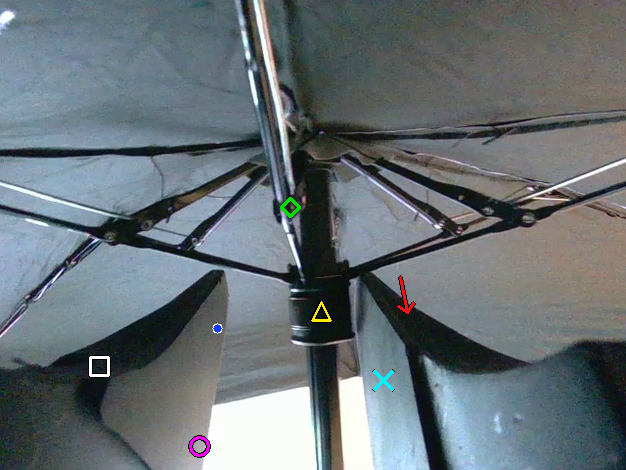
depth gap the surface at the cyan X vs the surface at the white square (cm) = 3
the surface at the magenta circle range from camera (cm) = 10
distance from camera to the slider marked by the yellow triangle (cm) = 12
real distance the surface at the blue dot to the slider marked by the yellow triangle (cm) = 3
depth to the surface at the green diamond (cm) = 12
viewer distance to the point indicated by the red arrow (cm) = 10
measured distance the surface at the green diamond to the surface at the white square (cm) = 7
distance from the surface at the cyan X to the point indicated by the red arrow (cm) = 2
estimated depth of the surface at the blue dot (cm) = 13
